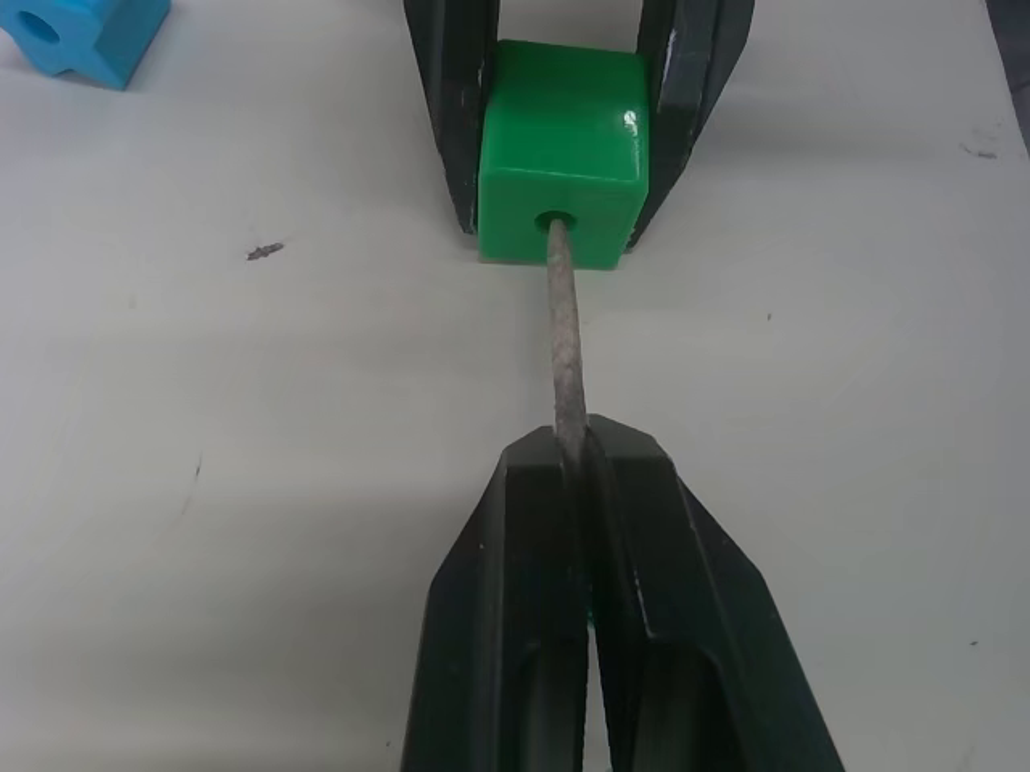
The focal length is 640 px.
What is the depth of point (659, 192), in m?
0.116
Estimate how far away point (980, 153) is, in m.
0.143
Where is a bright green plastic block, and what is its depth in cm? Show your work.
Position in the image: (567, 111)
Endpoints: (481, 149), (647, 162)
Size in pixels = sqrt((647 - 481)**2 + (162 - 149)**2) = 167 px
Actual size ~ 2.8 cm
Depth = focal length * actual size / size in pixels = 640 * 2.8 / 167 = 10.7 cm
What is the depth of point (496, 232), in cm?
11.9
